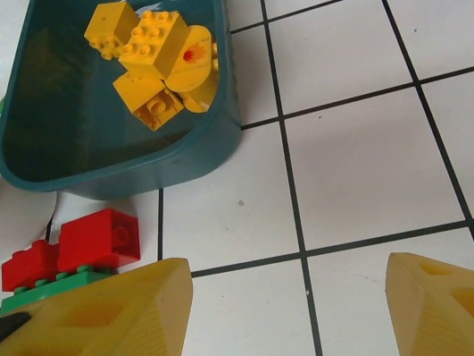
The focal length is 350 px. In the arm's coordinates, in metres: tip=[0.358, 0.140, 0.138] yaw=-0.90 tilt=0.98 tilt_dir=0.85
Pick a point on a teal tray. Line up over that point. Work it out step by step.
Teal tray: pixel (128, 169)
Going straight down, the gripper lands at: (345, 307)
Gap right in the image ~ -0.105 m
Gap up in the image ~ 0.069 m
Image right, in the arm's axes = (cos(yaw), sin(yaw)) = (cos(-0.90), sin(-0.90)) = (0.622, -0.783)
Image up, in the arm's axes = (-sin(yaw), cos(yaw)) = (0.783, 0.622)
Move = gap right * image right + gap up * image up = -0.105 * (0.622, -0.783) + 0.069 * (0.783, 0.622) = (-0.011, 0.125) m
Goal = tip + move = (0.358, 0.140) + (-0.011, 0.125) = (0.347, 0.265) m
Distance to move = sqrt((-0.011)**2 + 0.125**2) = 0.125 m
Already lined up (within 0.02 m)? 0.125 >= 0.02, so no
